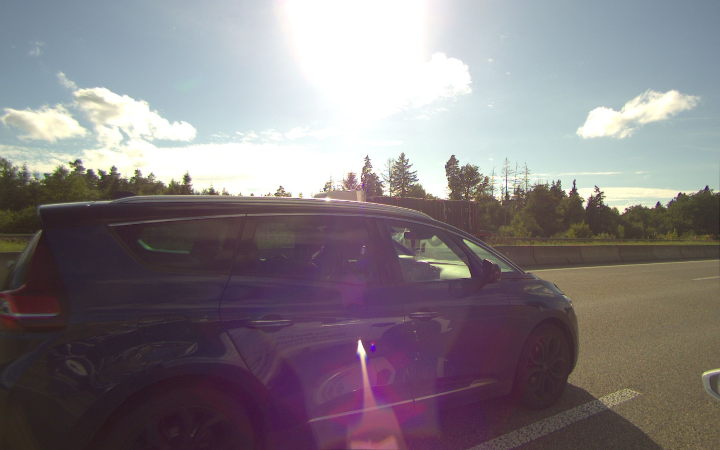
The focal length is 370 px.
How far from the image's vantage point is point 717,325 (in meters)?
5.83

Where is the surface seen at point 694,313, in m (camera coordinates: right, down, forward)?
(6.10, 1.52, 6.79)

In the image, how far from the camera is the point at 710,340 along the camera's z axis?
199 inches

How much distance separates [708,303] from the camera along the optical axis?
769 centimetres

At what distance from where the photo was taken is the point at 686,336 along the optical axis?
525cm

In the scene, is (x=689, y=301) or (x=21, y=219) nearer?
(x=689, y=301)

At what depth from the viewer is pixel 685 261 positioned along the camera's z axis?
59.6ft

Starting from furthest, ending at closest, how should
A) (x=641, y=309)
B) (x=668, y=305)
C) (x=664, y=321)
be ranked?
(x=668, y=305) → (x=641, y=309) → (x=664, y=321)

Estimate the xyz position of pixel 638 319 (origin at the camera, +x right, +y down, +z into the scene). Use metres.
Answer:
(4.58, 1.46, 6.13)

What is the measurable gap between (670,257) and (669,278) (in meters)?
12.2

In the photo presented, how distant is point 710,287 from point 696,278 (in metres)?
2.38

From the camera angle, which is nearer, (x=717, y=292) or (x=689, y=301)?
(x=689, y=301)

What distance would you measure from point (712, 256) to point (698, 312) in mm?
20649

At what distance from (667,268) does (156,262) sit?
59.1 ft

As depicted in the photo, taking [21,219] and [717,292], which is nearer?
[717,292]

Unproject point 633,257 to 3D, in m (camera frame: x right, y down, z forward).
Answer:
(14.67, 1.52, 19.98)

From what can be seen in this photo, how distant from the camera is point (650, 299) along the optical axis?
7943 millimetres

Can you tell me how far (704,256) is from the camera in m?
22.0

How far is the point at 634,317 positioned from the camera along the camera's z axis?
637 centimetres

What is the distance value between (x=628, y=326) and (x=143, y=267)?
21.5ft

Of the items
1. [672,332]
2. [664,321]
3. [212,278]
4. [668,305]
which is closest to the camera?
[212,278]

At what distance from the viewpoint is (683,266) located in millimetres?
15252

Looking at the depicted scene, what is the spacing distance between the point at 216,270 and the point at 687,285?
12.6 metres
